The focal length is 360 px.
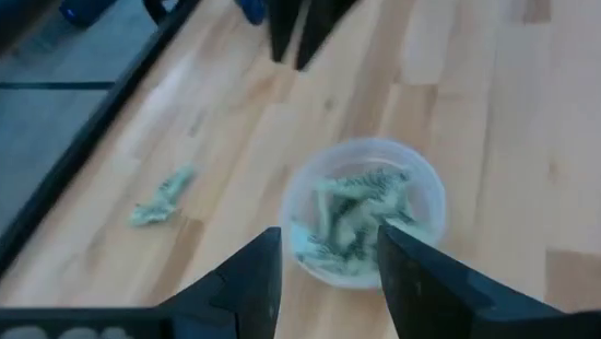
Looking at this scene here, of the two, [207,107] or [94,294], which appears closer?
[94,294]

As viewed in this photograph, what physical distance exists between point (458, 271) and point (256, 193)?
0.874 feet

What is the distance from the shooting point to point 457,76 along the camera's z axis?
1.089 ft

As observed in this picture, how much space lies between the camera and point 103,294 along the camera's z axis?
0.319 meters

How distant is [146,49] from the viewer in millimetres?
537

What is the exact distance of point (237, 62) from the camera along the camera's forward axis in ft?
1.509

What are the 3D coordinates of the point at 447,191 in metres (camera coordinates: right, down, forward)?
(0.113, 0.017, 0.270)

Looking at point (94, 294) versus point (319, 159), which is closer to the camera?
point (319, 159)

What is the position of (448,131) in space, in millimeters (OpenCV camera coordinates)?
(126, -32, 300)

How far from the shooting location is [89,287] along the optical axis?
1.083 feet

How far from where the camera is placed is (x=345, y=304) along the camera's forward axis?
246mm

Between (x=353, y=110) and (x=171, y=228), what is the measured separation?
210 millimetres

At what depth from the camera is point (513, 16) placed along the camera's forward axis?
1.155 feet

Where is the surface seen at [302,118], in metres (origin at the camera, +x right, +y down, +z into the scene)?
(0.002, -0.052, 0.365)

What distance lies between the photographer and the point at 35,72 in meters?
2.917

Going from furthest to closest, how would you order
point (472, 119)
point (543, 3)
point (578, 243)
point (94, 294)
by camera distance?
point (543, 3) > point (94, 294) > point (472, 119) > point (578, 243)

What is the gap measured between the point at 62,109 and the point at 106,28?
0.916 meters

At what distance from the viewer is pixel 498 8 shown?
0.365 metres

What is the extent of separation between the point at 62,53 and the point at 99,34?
0.370 meters

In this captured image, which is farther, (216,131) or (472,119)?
(216,131)

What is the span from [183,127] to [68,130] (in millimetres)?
2264

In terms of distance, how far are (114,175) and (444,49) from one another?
15.24 inches

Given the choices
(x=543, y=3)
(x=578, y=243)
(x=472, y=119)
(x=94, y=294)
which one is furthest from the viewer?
(x=543, y=3)
